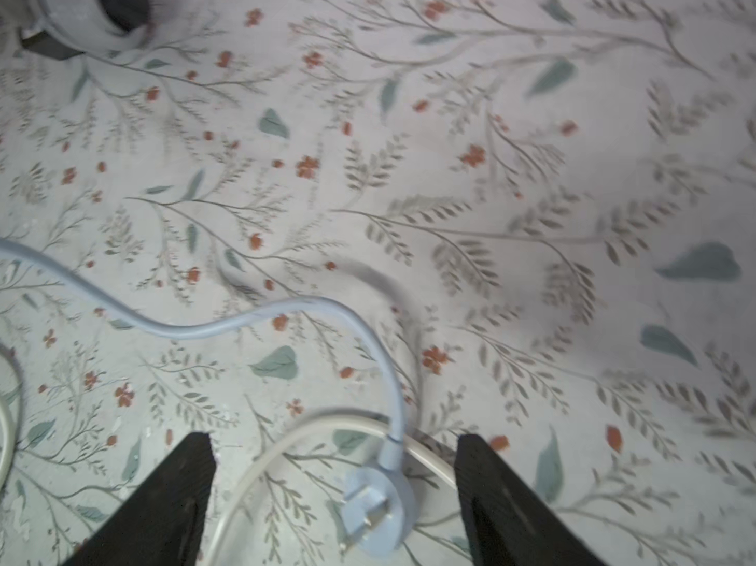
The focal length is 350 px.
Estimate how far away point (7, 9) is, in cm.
30.5
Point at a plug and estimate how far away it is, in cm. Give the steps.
Location: (380, 513)
Endpoints: (341, 508), (418, 512)
Size in pixels = √((418 − 341)² + (512 − 508)²) = 77 px
Real size ≈ 4.0 cm
Depth = focal length × real size / size in pixels = 350 × 4.0 / 77 = 18.2 cm
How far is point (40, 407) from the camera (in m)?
0.27
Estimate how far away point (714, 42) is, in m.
0.18
